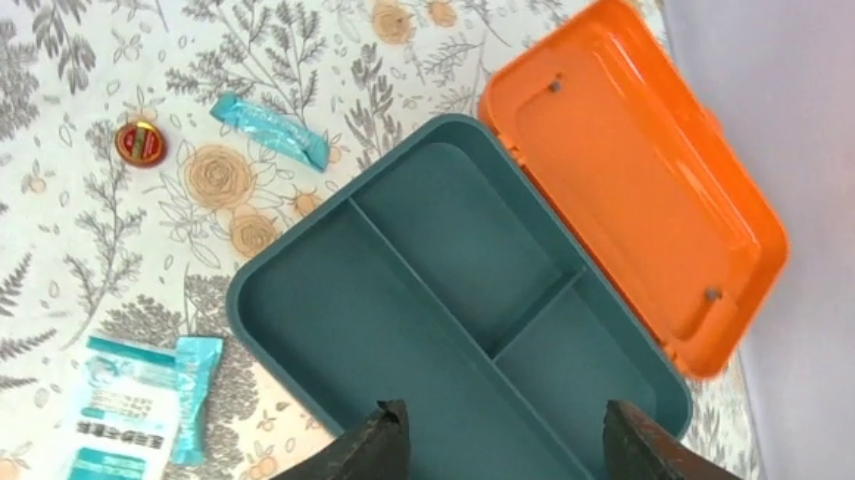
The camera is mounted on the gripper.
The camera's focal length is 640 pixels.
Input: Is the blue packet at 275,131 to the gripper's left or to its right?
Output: Left.
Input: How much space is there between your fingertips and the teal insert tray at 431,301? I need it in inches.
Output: 6.6 inches.
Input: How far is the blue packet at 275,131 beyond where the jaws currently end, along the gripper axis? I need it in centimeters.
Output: 26.9 centimeters.
